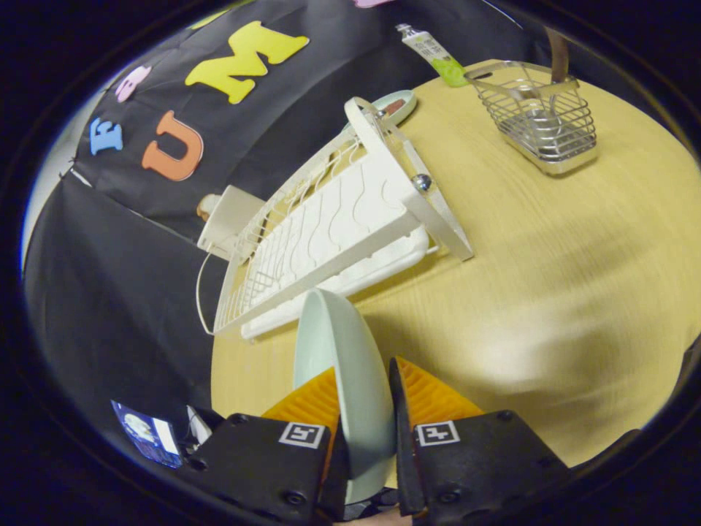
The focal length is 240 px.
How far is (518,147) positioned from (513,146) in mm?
35

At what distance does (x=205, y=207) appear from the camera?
547mm

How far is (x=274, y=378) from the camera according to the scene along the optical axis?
0.305 meters

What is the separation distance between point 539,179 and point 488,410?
0.757ft

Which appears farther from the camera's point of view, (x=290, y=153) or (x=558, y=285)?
(x=290, y=153)

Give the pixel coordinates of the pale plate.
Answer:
(336, 358)

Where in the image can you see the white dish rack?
(336, 227)

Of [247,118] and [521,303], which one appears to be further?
[247,118]

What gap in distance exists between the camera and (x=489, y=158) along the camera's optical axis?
205 mm

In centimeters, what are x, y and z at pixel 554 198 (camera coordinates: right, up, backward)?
(17.3, 6.7, -13.6)

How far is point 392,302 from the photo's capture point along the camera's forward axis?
0.722ft

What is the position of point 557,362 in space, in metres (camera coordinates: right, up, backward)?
(0.133, -0.075, -0.093)

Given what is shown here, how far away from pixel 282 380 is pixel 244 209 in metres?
0.525

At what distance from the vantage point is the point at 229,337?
529mm

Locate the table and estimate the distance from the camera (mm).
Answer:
(556, 277), 118 mm

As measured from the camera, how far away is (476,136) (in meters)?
0.233

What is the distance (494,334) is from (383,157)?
0.155 meters

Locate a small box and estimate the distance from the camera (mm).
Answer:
(228, 220), 546 mm

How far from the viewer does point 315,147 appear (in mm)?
717

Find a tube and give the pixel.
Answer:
(436, 54)

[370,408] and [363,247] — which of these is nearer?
[370,408]

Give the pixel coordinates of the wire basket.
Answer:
[542,120]

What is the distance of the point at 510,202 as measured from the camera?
169 millimetres
